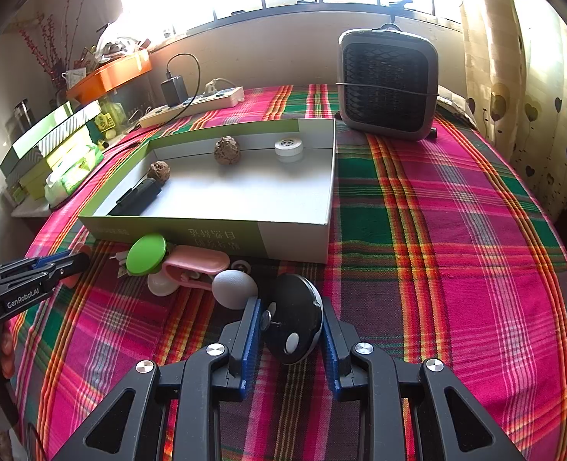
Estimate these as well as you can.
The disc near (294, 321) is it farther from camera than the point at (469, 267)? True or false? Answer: False
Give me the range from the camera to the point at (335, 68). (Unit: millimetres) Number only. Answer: 483
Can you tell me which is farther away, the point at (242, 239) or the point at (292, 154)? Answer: point at (292, 154)
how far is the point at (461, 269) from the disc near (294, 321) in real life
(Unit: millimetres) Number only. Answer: 122
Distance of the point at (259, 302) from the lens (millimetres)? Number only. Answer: 113
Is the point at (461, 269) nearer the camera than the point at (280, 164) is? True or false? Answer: True
